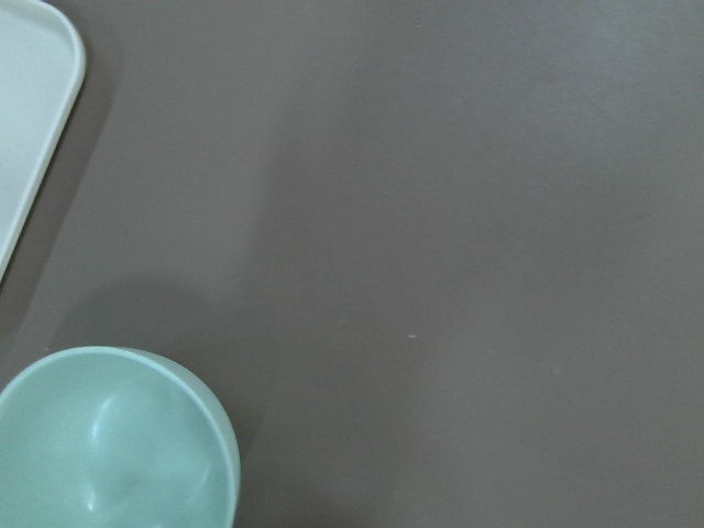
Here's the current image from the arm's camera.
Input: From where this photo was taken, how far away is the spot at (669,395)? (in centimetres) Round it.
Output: 27 cm.
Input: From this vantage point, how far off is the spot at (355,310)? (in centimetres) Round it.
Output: 28 cm from the camera.
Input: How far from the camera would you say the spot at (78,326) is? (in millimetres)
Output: It's about 299 mm away.
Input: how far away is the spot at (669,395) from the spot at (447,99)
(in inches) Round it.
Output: Straight line: 8 in.
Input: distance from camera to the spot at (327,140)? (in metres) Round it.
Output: I'd say 0.29 m.
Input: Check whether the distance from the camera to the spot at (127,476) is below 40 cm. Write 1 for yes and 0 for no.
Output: 1
